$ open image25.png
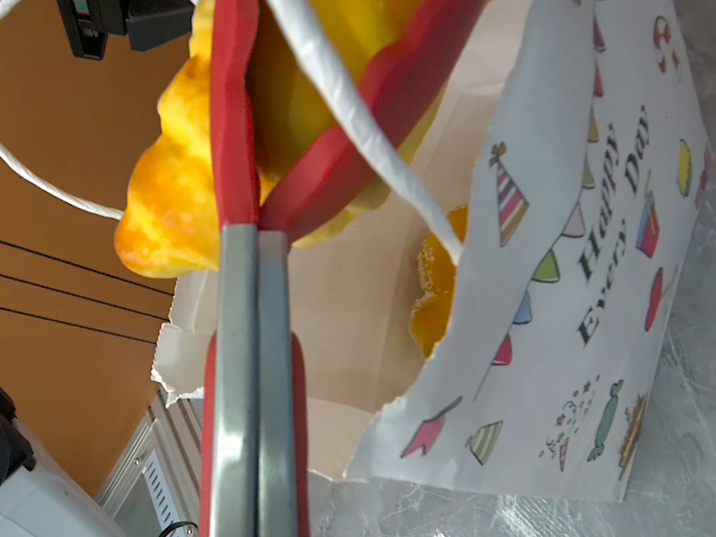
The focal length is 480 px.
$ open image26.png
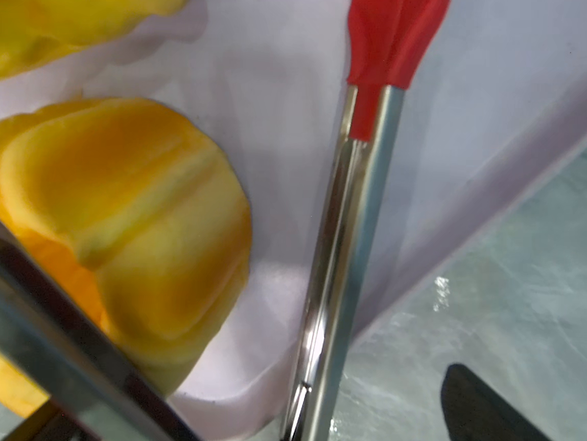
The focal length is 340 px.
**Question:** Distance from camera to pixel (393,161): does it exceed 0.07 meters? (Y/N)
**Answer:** Y

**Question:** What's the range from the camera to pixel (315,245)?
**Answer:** approximately 0.119 meters

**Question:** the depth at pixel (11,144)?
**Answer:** approximately 0.073 meters

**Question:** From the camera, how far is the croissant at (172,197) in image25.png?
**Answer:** approximately 0.110 meters

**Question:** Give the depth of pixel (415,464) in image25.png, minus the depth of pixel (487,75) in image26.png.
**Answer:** 0.044 meters

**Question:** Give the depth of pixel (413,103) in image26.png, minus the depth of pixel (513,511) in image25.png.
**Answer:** -0.250 meters

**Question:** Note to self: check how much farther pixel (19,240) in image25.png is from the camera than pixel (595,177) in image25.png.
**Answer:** approximately 0.243 meters

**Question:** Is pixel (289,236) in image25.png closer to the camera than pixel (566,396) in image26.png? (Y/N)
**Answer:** Y

